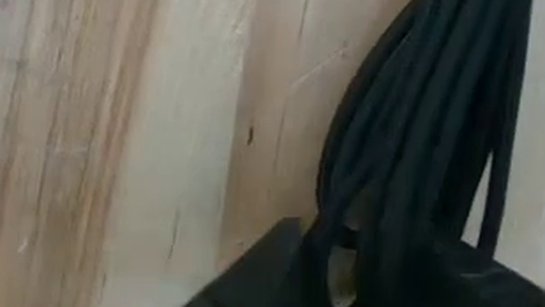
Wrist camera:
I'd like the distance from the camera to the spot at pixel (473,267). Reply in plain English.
The range from the camera to the spot at pixel (473,267) is 8.1 centimeters.
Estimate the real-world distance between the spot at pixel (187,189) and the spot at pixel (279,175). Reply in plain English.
Between the spot at pixel (187,189) and the spot at pixel (279,175), the distance is 1.7 centimeters.
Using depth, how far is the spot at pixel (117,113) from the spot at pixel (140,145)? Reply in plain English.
The distance from the spot at pixel (117,113) to the spot at pixel (140,145) is 0.7 centimeters.
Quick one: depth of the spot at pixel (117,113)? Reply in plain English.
The distance between the lens and the spot at pixel (117,113) is 10.1 centimeters.
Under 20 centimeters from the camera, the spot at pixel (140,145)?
Yes
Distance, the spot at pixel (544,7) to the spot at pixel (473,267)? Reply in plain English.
The estimated distance from the spot at pixel (473,267) to the spot at pixel (544,7) is 5.9 centimeters.
